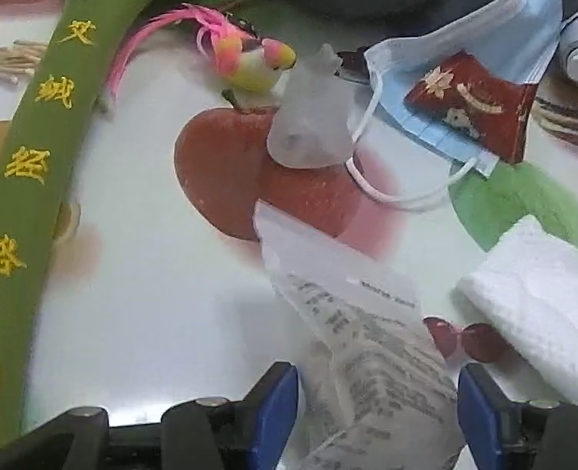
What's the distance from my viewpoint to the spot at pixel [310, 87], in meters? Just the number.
0.260
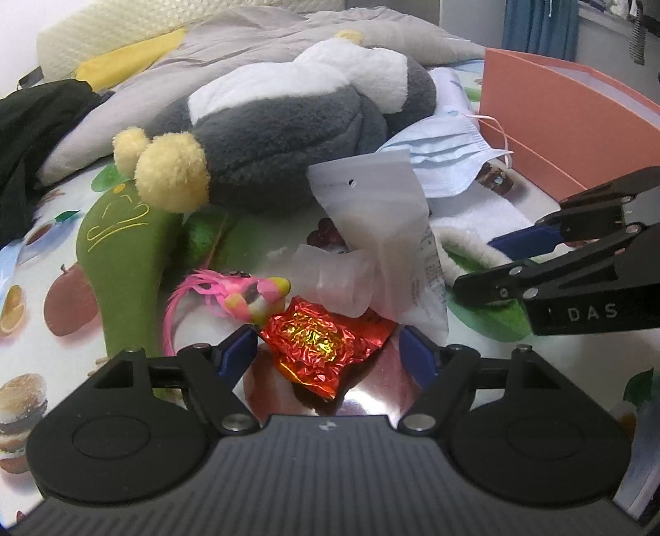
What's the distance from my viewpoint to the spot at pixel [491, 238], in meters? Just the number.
0.207
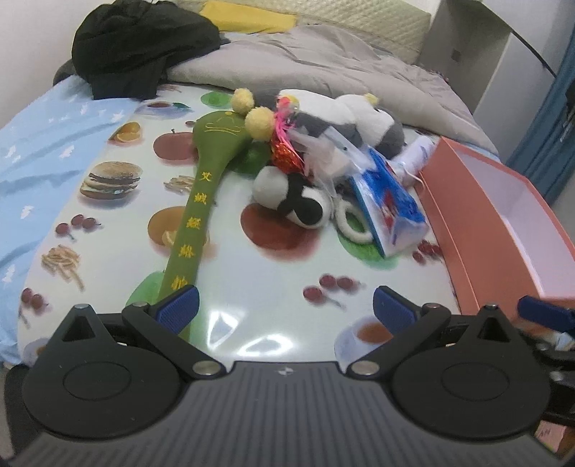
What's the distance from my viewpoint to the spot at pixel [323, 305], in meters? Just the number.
0.275
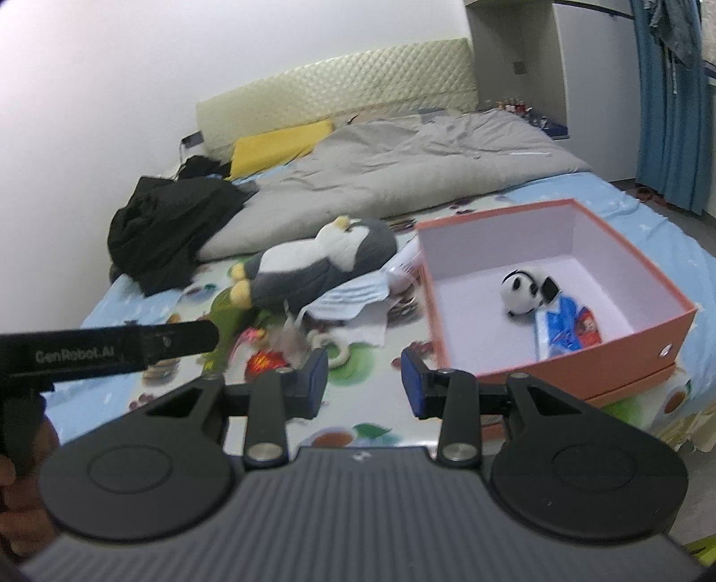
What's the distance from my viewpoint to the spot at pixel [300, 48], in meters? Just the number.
1.716
